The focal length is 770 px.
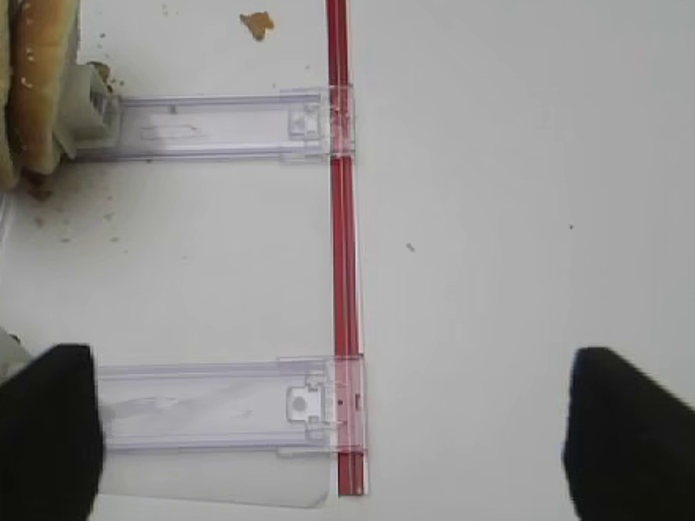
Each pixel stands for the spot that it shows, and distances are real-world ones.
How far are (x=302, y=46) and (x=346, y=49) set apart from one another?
0.02 metres

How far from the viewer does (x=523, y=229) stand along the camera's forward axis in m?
0.35

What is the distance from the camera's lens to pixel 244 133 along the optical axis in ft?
1.22

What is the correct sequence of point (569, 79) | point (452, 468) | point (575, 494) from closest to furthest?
point (575, 494) < point (452, 468) < point (569, 79)

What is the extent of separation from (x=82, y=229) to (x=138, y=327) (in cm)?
5.6

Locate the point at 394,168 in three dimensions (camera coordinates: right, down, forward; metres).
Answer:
(0.022, -0.044, 0.367)

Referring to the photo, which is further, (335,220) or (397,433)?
(335,220)

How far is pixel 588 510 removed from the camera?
11.4 cm

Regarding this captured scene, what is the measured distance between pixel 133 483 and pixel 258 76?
0.654ft

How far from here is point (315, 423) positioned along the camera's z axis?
1.056 feet

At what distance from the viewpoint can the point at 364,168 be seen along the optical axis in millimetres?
366

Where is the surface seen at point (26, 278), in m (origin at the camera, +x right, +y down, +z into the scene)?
(-0.143, 0.008, 0.345)

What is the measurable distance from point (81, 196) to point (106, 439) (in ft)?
0.37

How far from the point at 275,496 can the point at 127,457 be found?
62 millimetres

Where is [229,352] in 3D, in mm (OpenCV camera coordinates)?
(-50, 39, 333)

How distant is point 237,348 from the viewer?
334mm

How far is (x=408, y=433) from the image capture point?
321mm

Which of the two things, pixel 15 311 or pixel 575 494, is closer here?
pixel 575 494

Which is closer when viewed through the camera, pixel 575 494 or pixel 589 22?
pixel 575 494

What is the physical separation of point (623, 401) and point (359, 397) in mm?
230

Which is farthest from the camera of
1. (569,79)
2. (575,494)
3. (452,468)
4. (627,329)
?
(569,79)

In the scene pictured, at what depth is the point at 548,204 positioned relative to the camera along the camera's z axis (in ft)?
1.18

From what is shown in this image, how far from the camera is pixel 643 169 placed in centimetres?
36.6
